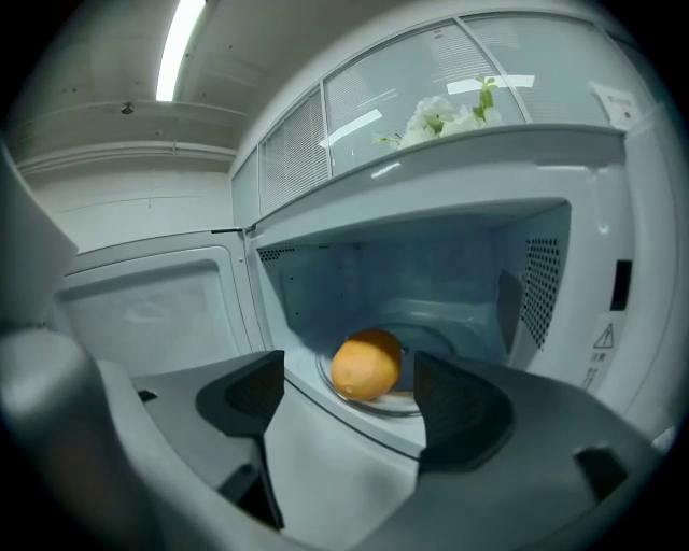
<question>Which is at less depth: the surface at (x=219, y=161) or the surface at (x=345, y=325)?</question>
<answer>the surface at (x=345, y=325)</answer>
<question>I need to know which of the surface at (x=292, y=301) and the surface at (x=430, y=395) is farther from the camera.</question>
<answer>the surface at (x=292, y=301)</answer>
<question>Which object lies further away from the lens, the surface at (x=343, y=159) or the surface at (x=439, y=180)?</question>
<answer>the surface at (x=343, y=159)</answer>
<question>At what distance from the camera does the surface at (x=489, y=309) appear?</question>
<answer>9.4 in</answer>
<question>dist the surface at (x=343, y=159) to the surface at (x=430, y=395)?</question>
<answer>43.5 in</answer>
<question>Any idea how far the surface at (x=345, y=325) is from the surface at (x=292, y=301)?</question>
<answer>5.2 in</answer>
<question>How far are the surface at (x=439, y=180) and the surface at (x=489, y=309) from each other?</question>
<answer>11.9 in</answer>
